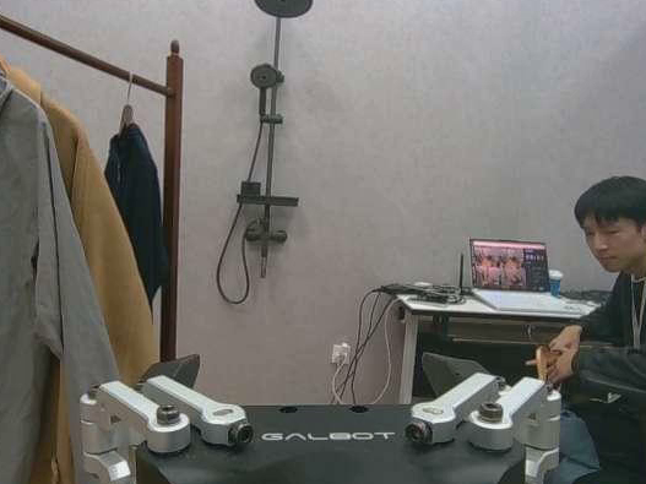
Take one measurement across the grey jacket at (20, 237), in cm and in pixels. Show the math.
Real size ≈ 61.4 cm
Edges: (16, 91), (28, 480)
Size in the image = sqrt((28 - 16)^2 + (480 - 91)^2) = 389 px
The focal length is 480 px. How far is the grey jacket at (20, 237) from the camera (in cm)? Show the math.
Depth = focal length * real size / size in the image = 480 * 61.4 / 389 = 75.8 cm
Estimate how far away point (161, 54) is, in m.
2.168
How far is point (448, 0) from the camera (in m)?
2.188
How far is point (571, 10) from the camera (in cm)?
220.0
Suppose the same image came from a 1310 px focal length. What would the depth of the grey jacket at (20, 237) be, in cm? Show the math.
Depth = focal length * real size / size in the image = 1310 * 61.4 / 389 = 206.8 cm
